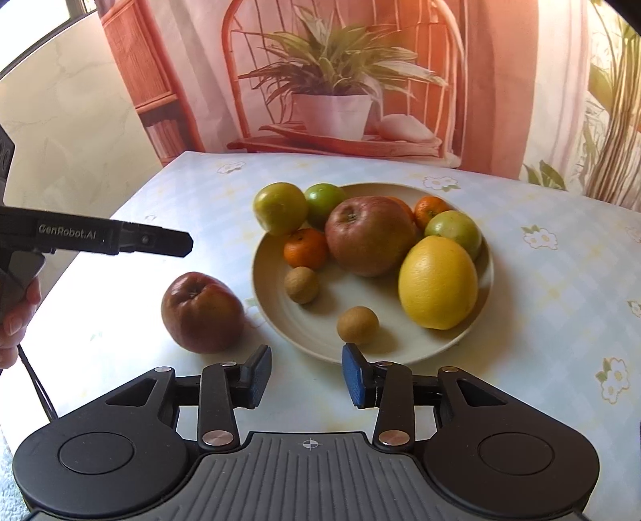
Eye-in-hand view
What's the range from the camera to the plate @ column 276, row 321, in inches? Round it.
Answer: about 8 in
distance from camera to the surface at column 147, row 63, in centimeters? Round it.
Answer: about 45 cm
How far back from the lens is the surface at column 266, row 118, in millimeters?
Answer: about 513 mm
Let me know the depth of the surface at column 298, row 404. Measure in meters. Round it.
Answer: about 0.19 m
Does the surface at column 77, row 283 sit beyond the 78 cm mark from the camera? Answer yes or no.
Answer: no
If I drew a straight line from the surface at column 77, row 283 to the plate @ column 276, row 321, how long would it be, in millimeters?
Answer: about 327 mm
